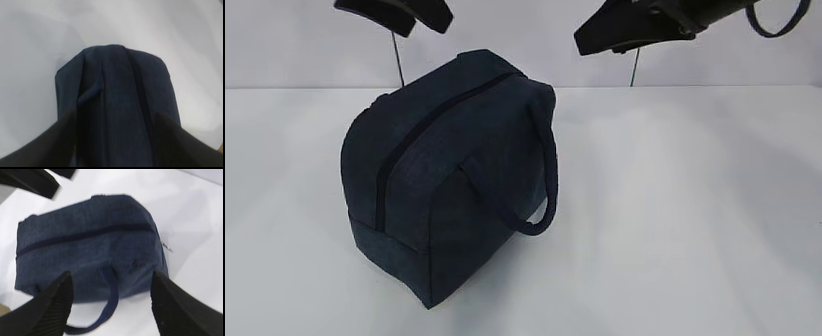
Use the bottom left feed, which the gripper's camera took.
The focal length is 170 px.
- the spot at (145, 200) camera range: 45 centimeters
- the spot at (9, 249) distance from viewpoint: 58 centimeters
- which farther the small silver glint at pixel (166, 247) vs the spot at (23, 294): the spot at (23, 294)
